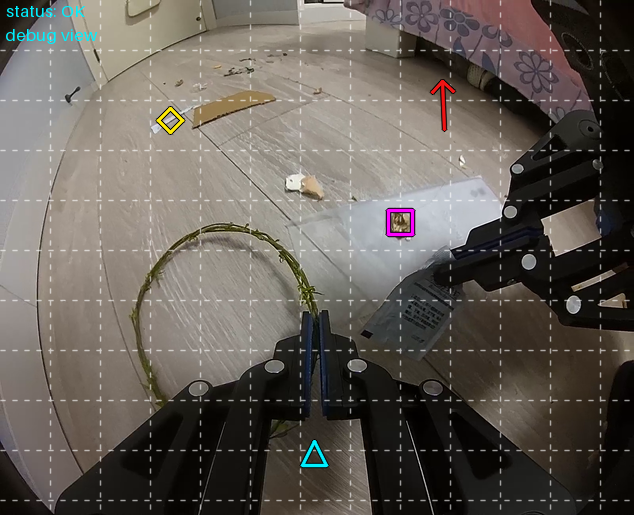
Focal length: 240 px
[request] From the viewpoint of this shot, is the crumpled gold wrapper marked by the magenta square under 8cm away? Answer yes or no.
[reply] no
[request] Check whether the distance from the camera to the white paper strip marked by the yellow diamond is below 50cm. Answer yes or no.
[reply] yes
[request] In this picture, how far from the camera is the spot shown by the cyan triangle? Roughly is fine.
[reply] about 11cm
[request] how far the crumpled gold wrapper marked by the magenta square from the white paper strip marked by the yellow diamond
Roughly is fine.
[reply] about 35cm
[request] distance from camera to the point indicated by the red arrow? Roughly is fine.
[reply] about 32cm
